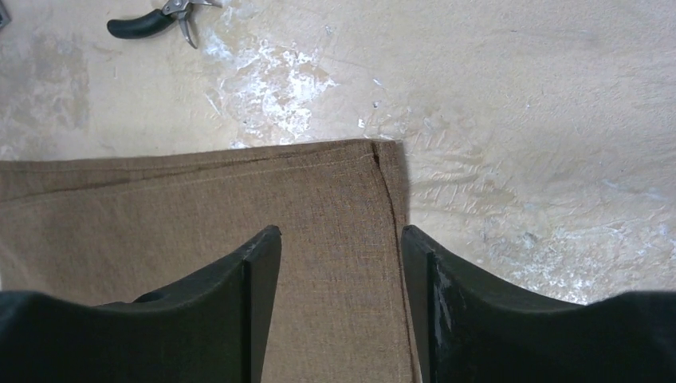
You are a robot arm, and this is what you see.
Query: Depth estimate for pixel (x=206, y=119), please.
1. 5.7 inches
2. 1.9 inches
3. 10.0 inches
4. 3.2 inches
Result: 3
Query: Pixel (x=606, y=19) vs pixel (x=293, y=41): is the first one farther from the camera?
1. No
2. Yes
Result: 1
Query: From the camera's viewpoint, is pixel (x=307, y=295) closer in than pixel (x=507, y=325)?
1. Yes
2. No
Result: 2
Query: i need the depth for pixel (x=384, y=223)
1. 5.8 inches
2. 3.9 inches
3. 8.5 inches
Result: 3
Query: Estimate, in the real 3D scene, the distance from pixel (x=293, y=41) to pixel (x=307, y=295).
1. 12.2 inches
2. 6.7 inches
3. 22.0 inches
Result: 2
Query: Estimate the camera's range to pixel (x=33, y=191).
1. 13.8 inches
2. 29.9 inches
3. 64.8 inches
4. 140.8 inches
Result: 1
